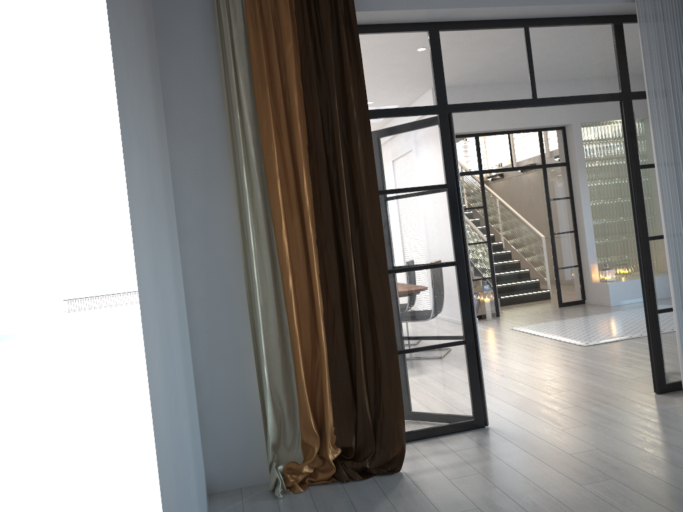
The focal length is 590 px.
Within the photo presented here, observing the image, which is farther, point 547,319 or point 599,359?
point 547,319

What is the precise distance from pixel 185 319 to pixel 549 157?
7162 millimetres

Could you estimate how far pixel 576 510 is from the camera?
2656 mm

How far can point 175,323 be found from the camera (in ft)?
8.24

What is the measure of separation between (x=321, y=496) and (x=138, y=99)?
2214 mm

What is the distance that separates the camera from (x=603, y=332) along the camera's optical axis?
650cm

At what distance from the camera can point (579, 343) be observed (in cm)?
610

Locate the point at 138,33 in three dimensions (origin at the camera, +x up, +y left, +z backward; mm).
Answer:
(811, 796, -2318)

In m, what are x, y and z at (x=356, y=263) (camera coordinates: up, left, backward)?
(-0.13, -0.09, -3.43)

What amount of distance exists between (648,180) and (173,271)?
11.0ft

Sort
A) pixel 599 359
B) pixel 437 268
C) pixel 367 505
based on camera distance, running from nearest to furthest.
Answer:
pixel 367 505, pixel 437 268, pixel 599 359

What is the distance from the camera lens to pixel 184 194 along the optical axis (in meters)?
3.35

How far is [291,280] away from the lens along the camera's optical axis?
3.33 metres

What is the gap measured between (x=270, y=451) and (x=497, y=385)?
2345 millimetres

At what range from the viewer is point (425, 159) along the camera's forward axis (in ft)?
12.7

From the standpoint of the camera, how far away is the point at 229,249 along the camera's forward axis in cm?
339

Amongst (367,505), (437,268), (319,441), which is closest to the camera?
(367,505)

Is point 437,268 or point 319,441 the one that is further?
point 437,268

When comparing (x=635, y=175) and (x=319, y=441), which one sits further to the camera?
(x=635, y=175)

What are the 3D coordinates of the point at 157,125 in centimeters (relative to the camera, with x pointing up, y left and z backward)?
(54, 86, -277)

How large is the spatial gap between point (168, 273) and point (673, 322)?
3594mm

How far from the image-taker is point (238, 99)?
3.39 meters

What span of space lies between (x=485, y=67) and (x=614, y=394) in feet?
8.27
